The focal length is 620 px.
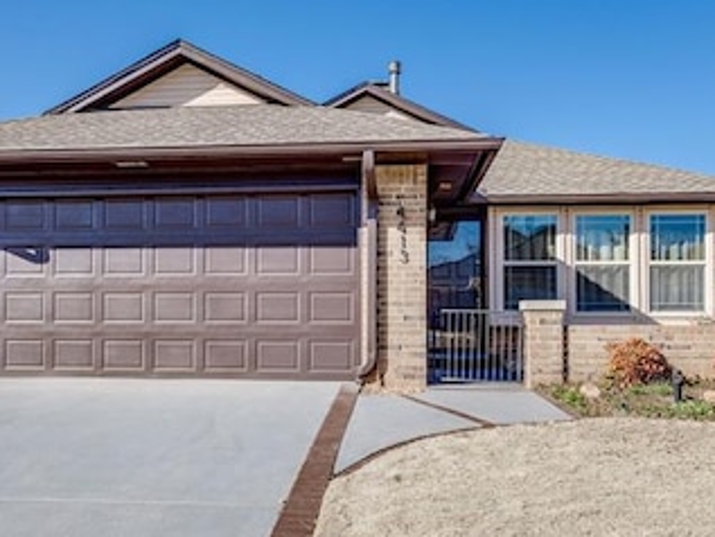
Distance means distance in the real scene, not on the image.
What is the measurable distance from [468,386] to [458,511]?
440 cm

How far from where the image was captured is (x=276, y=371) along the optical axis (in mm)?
7875

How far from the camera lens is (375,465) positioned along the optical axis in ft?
15.5

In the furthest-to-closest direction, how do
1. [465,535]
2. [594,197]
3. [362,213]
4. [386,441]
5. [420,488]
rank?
[594,197]
[362,213]
[386,441]
[420,488]
[465,535]

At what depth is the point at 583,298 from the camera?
1108 centimetres

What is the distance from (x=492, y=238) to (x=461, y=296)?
1.43 meters

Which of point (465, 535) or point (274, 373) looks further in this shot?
point (274, 373)

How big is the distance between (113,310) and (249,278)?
73.2 inches

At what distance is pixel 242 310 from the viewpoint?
7893 millimetres

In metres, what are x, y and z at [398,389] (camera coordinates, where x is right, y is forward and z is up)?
(0.48, 7.70, -1.50)

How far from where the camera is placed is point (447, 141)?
731 cm

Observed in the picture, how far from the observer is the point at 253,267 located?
791cm

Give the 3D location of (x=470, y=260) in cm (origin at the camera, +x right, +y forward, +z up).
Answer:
(211, 1201, 15)

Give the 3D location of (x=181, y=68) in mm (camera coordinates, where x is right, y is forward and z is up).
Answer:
(-3195, 10987, 3601)

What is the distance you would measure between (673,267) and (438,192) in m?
4.45

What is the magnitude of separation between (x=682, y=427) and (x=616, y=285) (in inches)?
204

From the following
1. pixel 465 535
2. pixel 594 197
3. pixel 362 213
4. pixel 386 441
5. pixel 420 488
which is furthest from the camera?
pixel 594 197

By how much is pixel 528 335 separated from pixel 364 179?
293cm

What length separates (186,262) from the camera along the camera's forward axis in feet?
26.0

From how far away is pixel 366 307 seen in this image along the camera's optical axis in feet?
25.2

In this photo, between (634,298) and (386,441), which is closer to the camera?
(386,441)

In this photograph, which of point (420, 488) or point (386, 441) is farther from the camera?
point (386, 441)

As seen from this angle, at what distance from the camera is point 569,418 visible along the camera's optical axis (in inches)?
251
